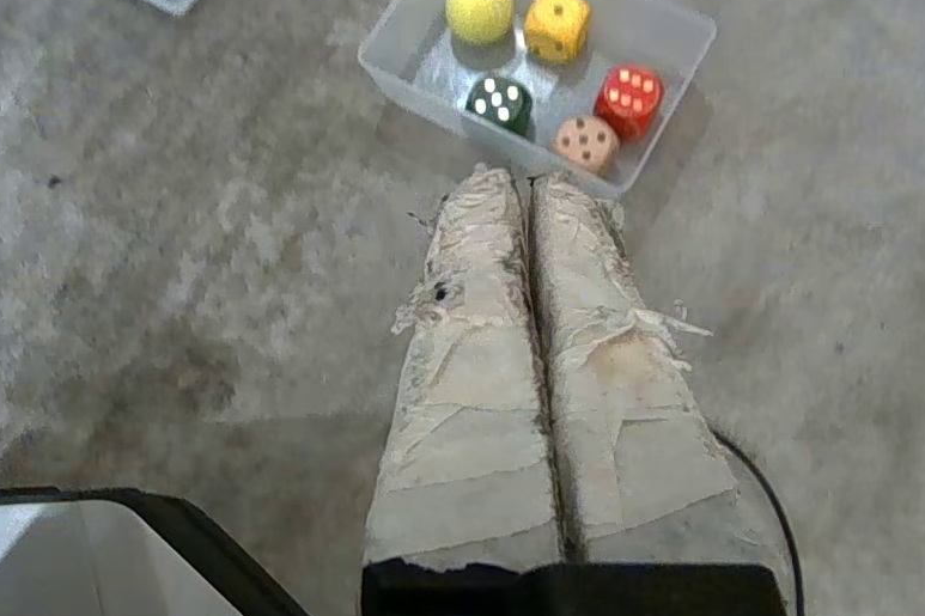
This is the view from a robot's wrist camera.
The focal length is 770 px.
**Question:** In the real world, how wide is the red die located at (631, 86), in m?
**Answer:** Approximately 0.050 m.

**Question:** Distance between the red die located at (631, 86) and the fuzzy yellow-green tennis ball located at (482, 5) please
Report lengths in m.
**Answer:** Approximately 0.156 m.

**Question:** So how far away from us is the red die located at (631, 86) in this picture, in m?
**Answer:** Approximately 0.667 m.

